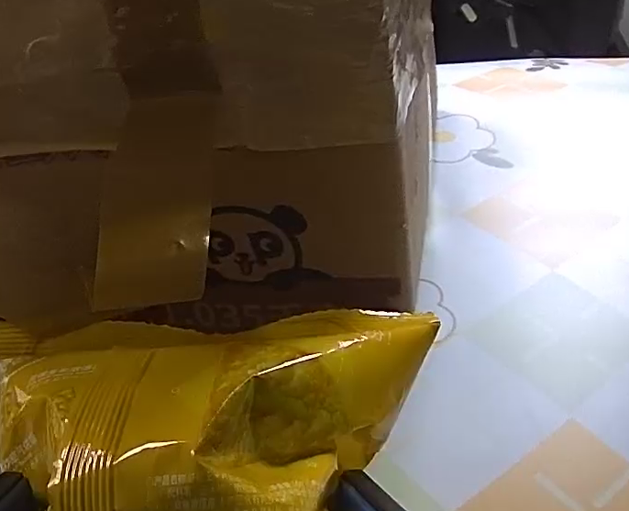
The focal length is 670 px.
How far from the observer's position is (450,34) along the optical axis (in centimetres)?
87.7

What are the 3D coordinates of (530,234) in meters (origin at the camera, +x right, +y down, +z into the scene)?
(0.099, -0.011, 0.305)

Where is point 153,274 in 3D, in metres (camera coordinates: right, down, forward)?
(-0.042, 0.005, 0.179)

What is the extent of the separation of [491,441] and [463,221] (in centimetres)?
12.5

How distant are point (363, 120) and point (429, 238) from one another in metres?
0.122

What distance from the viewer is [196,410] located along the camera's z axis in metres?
0.118

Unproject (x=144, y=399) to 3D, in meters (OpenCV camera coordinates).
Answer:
(-0.030, 0.026, 0.121)

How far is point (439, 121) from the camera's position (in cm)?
40.1

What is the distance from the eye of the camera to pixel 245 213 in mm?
225

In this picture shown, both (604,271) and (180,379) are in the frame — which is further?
(604,271)

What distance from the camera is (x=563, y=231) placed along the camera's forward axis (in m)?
0.303

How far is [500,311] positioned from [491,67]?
0.259 meters

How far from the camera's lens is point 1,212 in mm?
236

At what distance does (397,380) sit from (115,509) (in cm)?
6.0

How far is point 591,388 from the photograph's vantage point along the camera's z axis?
0.230 m

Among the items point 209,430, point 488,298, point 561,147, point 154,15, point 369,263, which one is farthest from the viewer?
point 561,147

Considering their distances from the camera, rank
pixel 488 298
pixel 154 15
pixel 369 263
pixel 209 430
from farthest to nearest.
pixel 488 298, pixel 369 263, pixel 154 15, pixel 209 430

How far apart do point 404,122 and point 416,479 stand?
0.110m

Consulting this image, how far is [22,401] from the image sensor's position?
124 millimetres

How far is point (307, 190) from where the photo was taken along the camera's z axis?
21.6 centimetres

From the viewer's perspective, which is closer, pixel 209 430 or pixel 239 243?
pixel 209 430

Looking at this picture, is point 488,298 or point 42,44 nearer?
point 42,44

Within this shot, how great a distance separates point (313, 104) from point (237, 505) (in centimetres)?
12.3
